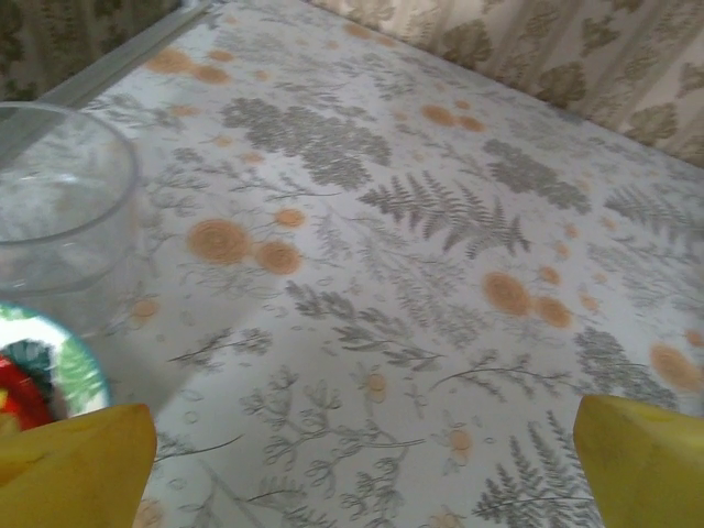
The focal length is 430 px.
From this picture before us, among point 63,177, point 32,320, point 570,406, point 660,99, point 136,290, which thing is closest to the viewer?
point 32,320

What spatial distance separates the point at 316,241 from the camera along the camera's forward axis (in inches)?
12.19

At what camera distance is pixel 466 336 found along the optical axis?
0.970 feet

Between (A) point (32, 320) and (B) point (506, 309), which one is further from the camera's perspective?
(B) point (506, 309)

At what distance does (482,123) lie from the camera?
0.50 metres

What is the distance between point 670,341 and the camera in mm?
355

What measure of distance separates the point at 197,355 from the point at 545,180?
1.286 ft

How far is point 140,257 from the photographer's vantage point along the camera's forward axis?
0.852ft

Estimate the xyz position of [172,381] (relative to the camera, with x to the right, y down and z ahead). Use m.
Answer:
(-0.095, 0.060, 0.221)

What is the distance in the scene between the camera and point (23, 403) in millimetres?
165

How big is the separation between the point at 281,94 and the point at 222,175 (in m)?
0.14

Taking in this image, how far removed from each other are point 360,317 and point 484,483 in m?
0.12

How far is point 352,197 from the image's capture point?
1.149 feet

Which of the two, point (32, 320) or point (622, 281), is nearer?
point (32, 320)

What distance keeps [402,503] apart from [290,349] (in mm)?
101

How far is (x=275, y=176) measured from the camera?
0.34m

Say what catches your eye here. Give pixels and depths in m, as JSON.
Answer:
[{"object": "cup", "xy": [55, 208], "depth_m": 0.235}]

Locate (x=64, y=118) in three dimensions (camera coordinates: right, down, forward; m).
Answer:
(-0.133, -0.067, 0.193)
